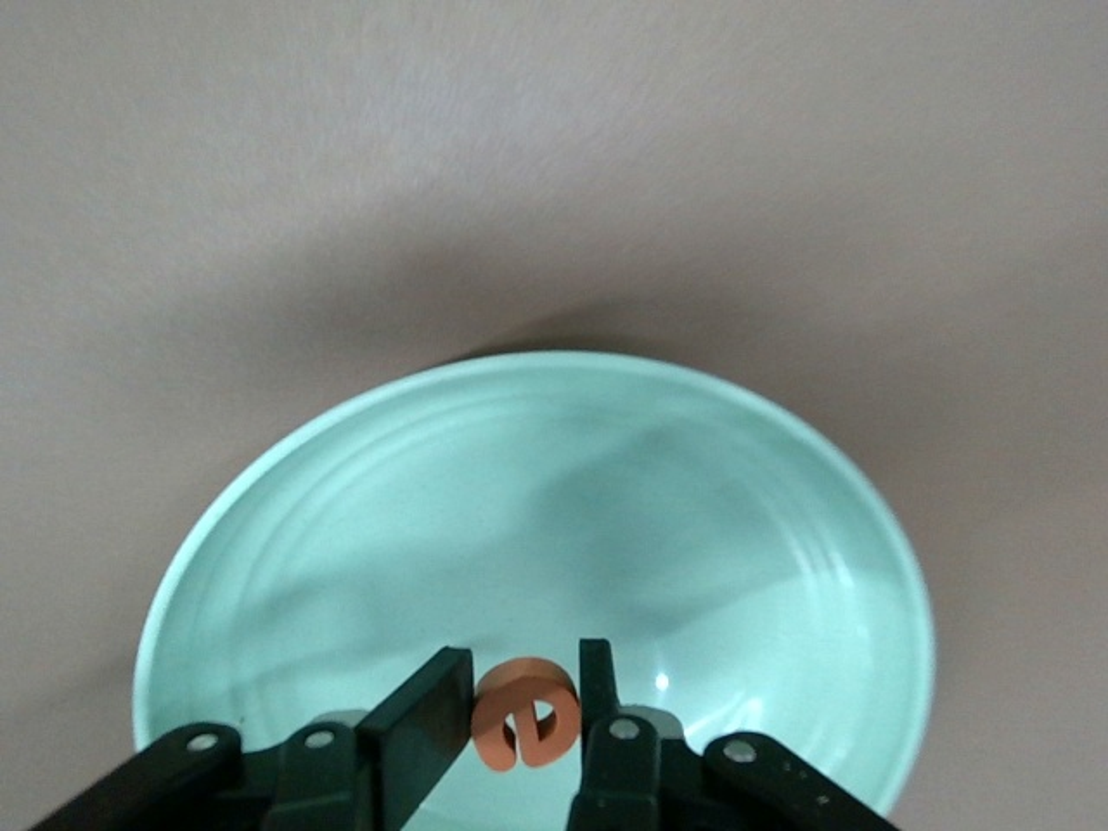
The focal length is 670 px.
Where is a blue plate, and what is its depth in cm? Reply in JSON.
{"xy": [506, 506], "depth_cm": 17.1}
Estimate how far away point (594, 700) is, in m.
0.130
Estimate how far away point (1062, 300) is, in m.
0.178
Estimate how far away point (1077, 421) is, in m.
0.190
